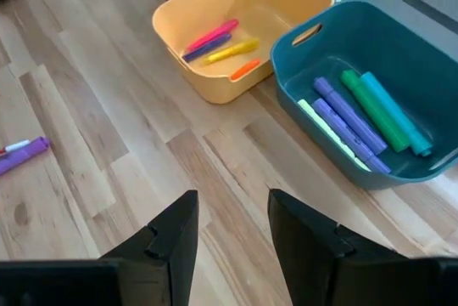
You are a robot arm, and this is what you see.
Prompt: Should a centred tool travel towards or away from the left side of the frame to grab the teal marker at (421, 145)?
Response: Away from

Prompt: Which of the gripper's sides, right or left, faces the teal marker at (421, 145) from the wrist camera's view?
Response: Right

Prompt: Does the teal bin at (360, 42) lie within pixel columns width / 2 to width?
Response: Yes

